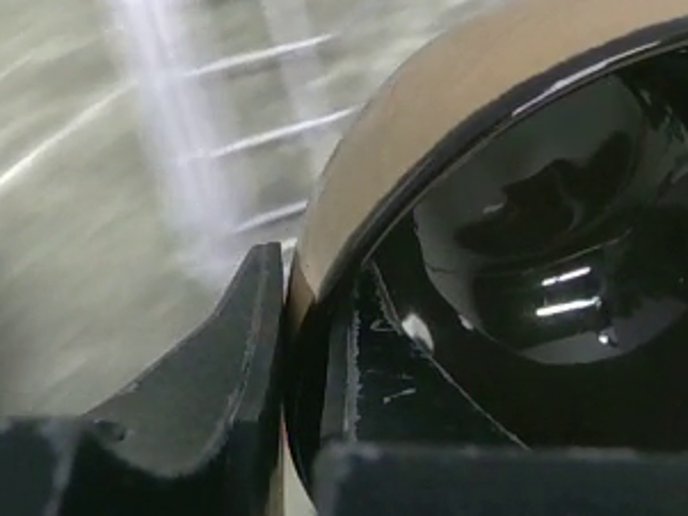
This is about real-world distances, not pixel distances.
Tell me the distance between the point at (x=275, y=165) and the point at (x=145, y=261).
6.6 cm
What's the camera's distance to the point at (x=275, y=165)?
36.5 cm
Now find how far the point at (x=266, y=323) is from the point at (x=81, y=254).
23.7 cm
Estimate the distance between the camera and the point at (x=563, y=327).
18.4 cm
From where the camera sits, does the point at (x=81, y=254) lie nearer than the point at (x=266, y=323)? Return a boolean.
false
Measure how far the point at (x=554, y=97) and the point at (x=563, y=327) are from each other.
9.1 cm
At what distance from the camera does the point at (x=145, y=261) appear?
34.0 cm
In this image, which is closer: the point at (x=10, y=291) or the point at (x=554, y=97)?
the point at (x=554, y=97)
